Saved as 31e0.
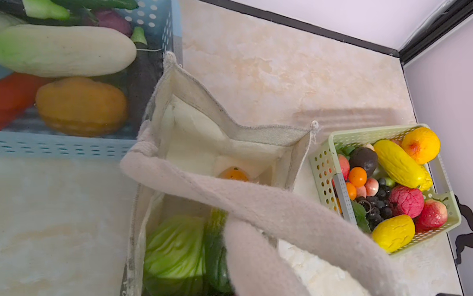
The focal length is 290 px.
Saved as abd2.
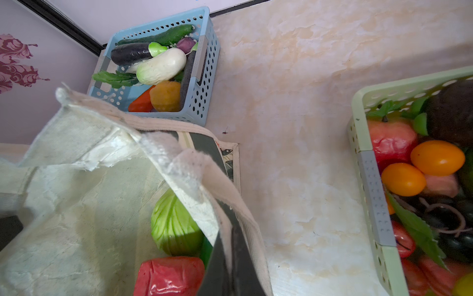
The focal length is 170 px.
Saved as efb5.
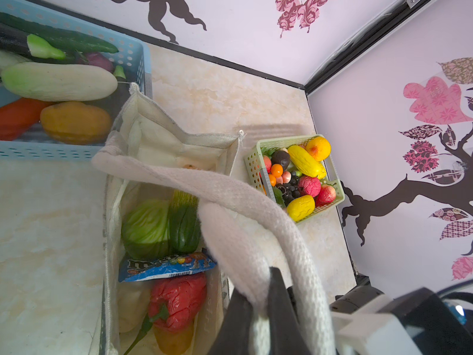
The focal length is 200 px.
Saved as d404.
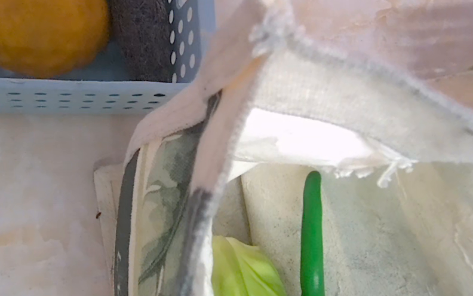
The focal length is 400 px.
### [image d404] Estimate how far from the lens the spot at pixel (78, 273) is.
Around 26.1 centimetres

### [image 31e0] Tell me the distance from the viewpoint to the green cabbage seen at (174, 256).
Around 32.0 centimetres

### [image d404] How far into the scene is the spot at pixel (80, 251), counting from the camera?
Around 26.4 centimetres

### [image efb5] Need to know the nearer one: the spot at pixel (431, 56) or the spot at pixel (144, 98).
The spot at pixel (144, 98)

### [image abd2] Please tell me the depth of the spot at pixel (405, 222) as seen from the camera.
Around 16.6 centimetres

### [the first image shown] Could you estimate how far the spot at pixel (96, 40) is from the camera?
Around 38.1 centimetres

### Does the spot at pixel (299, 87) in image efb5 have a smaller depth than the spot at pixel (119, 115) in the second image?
No

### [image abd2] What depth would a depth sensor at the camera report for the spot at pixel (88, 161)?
Around 12.0 centimetres

